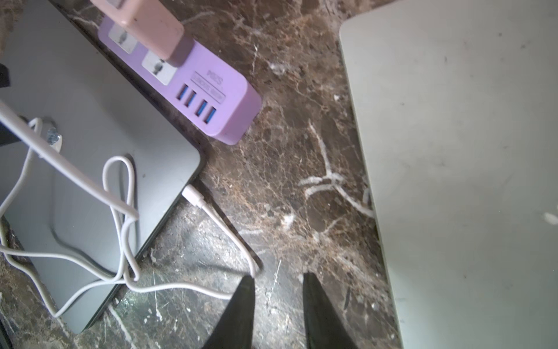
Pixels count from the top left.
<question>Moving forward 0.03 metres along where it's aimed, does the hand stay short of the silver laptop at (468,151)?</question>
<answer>yes</answer>
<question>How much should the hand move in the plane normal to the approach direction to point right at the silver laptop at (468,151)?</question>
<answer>0.117 metres to the right, 0.045 metres up</answer>
